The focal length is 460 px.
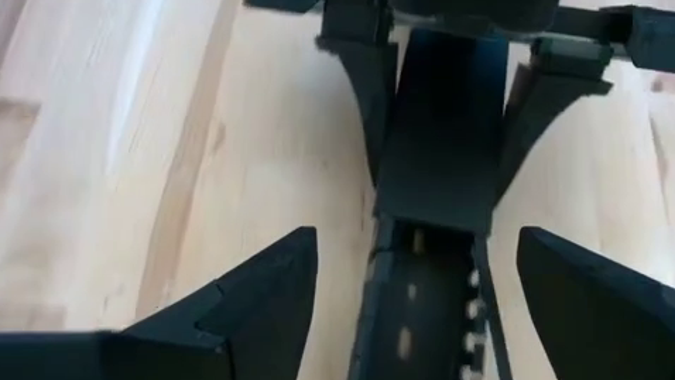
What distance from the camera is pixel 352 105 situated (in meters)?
0.259

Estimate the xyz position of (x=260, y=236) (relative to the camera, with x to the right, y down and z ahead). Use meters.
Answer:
(-0.038, 0.023, 0.230)

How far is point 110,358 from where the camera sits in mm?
36

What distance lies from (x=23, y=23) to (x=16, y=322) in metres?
0.160

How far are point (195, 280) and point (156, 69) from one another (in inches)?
4.66

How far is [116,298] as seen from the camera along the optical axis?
214 mm

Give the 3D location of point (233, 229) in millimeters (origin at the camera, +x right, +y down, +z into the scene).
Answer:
(-51, 19, 230)

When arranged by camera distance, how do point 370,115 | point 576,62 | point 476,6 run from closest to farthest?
point 476,6 → point 576,62 → point 370,115

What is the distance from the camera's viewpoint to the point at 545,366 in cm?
8.1

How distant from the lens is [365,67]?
18.6 cm

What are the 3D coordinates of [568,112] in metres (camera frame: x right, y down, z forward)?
(0.141, -0.047, 0.269)

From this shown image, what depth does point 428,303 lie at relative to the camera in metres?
0.188

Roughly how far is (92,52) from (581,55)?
24.5cm

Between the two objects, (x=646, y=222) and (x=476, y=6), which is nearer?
(x=476, y=6)

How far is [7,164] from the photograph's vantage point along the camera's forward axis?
0.755ft

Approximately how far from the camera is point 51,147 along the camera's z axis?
23.5 centimetres

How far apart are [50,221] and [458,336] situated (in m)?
0.193

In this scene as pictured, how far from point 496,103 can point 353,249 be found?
0.098 m

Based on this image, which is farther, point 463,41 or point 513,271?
point 463,41

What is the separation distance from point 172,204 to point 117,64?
0.088 m

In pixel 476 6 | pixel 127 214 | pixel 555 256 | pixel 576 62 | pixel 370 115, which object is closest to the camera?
pixel 555 256

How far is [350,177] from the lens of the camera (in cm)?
24.4

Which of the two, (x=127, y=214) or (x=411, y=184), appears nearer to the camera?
(x=411, y=184)
